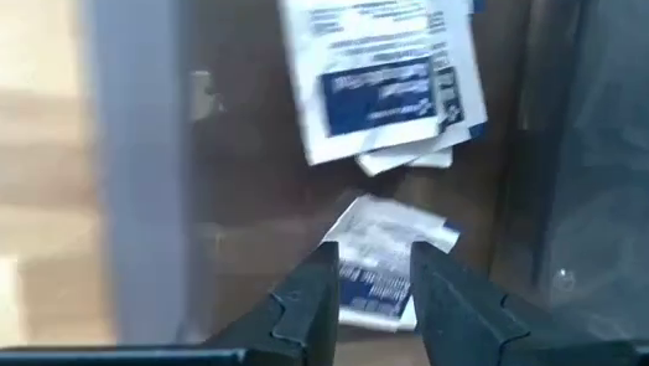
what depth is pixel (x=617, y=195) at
Approximately 0.138 m.

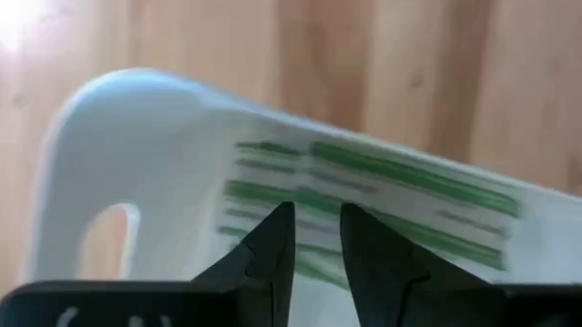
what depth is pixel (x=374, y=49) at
Approximately 0.128 m.

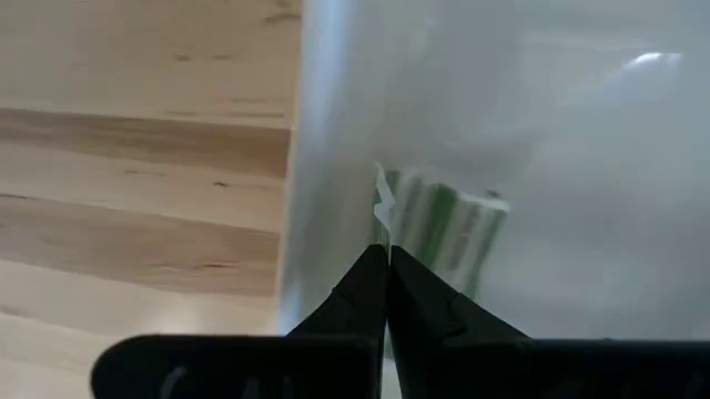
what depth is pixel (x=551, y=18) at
Approximately 0.104 m.

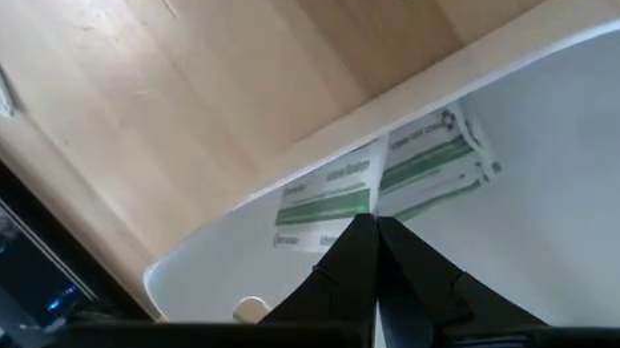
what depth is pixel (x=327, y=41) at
Approximately 0.155 m.

